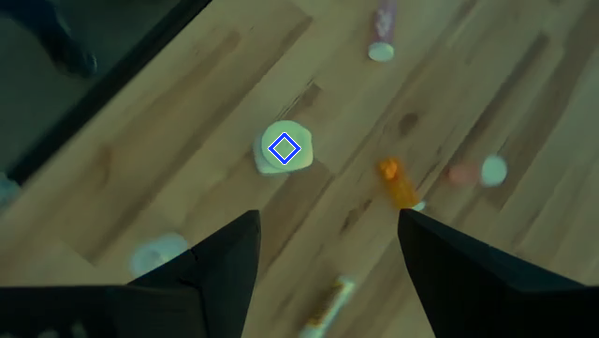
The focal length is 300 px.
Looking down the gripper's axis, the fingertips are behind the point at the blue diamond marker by 5.3 inches.
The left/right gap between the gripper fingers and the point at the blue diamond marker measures 1.1 inches left.
